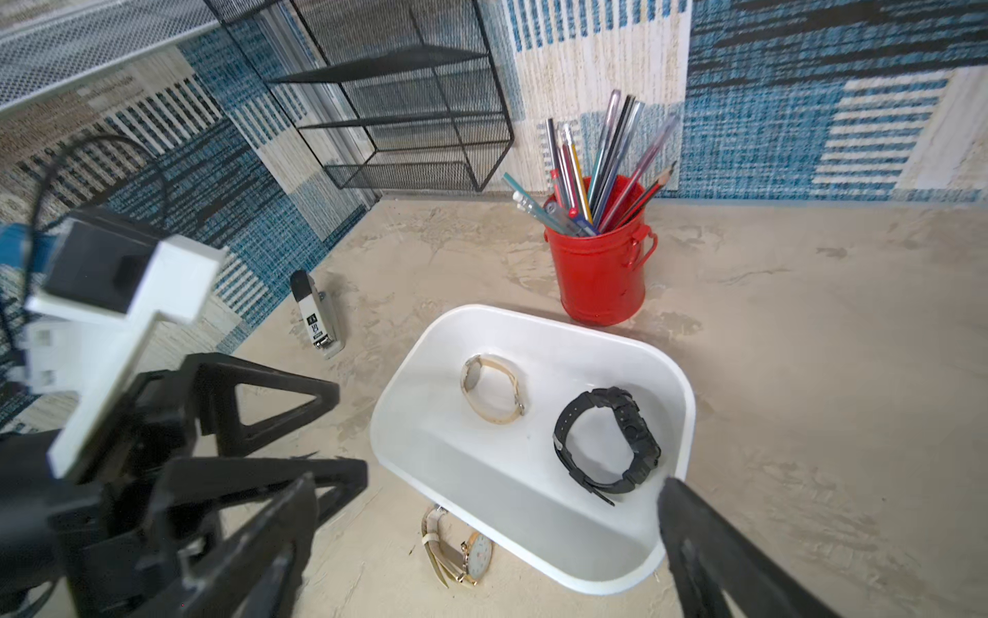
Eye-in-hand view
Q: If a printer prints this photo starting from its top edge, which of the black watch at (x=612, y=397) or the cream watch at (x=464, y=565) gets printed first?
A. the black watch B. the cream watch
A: A. the black watch
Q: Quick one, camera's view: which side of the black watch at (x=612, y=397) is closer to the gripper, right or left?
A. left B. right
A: A. left
